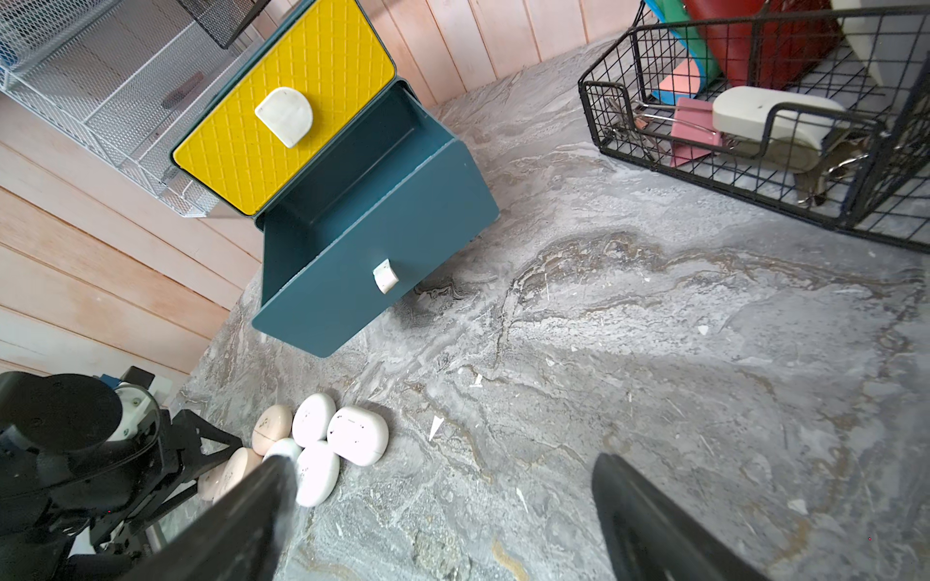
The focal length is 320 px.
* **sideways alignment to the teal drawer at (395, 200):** 34 mm to the left.
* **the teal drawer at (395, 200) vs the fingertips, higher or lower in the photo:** Higher.
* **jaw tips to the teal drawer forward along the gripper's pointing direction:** 146 mm.
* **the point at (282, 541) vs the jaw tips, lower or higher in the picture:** Lower.
